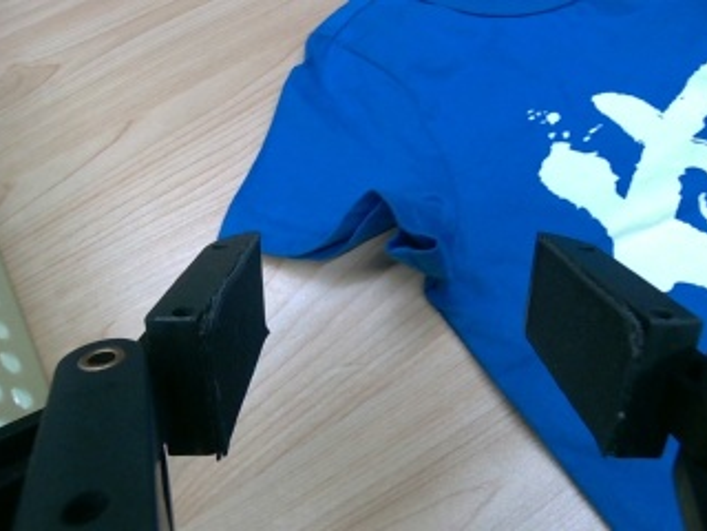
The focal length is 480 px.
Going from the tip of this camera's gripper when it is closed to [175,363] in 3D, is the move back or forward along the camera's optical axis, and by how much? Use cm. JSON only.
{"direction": "back", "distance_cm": 3.9}

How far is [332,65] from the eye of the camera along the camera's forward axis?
0.809 ft

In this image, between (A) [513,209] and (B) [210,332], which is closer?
(B) [210,332]

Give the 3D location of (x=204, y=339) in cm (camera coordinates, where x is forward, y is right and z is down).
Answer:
(7.3, -2.3, 1.1)

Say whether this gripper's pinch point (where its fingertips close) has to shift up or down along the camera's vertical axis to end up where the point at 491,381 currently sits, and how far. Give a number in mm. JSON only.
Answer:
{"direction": "down", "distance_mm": 36}

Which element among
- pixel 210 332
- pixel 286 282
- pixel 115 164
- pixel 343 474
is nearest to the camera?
pixel 210 332

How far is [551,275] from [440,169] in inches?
5.09

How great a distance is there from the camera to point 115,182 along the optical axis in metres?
0.229

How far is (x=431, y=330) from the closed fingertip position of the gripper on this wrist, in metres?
0.082

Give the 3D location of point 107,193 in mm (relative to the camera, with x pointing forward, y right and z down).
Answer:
(227, -117, -34)

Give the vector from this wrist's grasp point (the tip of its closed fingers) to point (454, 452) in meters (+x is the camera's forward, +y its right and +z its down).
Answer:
(0.059, 0.026, 0.060)

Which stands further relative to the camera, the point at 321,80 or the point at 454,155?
the point at 321,80

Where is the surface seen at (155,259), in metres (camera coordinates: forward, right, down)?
(0.211, -0.087, -0.002)

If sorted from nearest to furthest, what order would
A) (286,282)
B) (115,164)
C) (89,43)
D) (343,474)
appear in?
(343,474), (286,282), (115,164), (89,43)

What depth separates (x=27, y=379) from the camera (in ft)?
0.580

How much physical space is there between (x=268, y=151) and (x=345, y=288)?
0.078 metres

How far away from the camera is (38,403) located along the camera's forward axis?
175 mm

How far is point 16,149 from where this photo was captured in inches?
9.51

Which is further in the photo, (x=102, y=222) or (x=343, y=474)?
(x=102, y=222)

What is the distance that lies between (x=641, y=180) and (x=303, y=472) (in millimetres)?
186

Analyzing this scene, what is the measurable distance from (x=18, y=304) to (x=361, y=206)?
0.154 metres

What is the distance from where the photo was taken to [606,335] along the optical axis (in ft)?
0.261

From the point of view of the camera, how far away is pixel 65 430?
5.8 centimetres

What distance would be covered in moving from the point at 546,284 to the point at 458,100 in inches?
6.23

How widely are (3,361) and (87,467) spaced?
15.1cm

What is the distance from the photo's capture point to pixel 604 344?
0.080m

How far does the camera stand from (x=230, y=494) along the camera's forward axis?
0.563 feet
